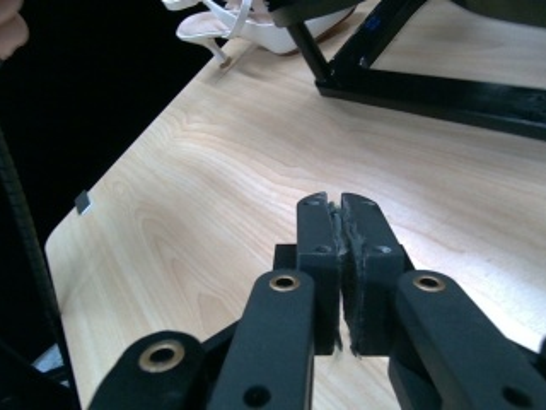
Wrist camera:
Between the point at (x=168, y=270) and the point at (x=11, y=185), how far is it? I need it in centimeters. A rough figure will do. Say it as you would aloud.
fifteen centimetres

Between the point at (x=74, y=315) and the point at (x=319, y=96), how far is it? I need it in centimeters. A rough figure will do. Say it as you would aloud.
thirty-two centimetres

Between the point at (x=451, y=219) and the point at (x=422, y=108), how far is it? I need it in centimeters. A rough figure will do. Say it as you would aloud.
nine centimetres

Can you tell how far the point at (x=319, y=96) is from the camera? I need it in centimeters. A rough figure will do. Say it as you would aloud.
thirty-five centimetres

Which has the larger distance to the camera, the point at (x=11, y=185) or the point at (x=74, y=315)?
the point at (x=74, y=315)

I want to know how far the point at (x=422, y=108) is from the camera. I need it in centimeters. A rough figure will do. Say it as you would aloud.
twenty-six centimetres

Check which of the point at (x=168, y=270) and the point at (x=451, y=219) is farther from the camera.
the point at (x=168, y=270)

